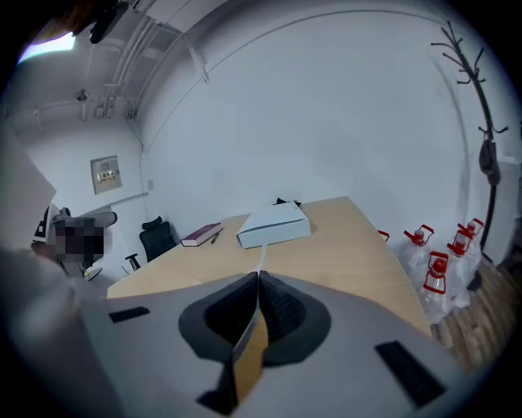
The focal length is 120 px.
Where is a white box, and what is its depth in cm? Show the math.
Pixel: (278, 222)
Edge pixels: (238, 231), (307, 217)
Apparent size = sqrt((307 - 238)^2 + (231 - 217)^2) = 70 px
Real size: about 23.4 cm
Distance = focal length * real size / apparent size = 120 * 23.4 / 70 = 40.1 cm
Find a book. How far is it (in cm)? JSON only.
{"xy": [198, 237], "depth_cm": 60.8}
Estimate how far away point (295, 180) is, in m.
0.76
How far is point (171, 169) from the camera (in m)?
1.28
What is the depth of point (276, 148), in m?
0.74
